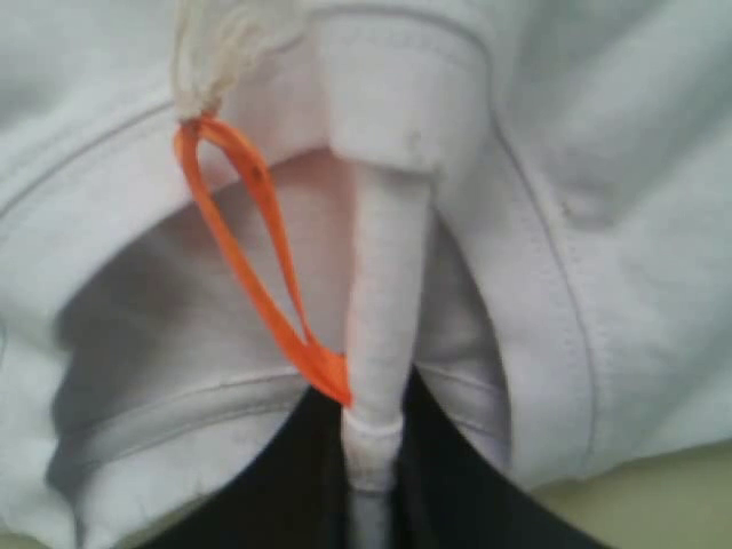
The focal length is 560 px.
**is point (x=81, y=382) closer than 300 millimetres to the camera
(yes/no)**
yes

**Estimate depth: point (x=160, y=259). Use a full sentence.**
Judging by eye, point (x=160, y=259) is 110 millimetres from the camera.

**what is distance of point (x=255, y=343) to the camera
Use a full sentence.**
Point (x=255, y=343) lies at roughly 116 millimetres from the camera.

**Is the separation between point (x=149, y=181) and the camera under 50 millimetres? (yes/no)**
no

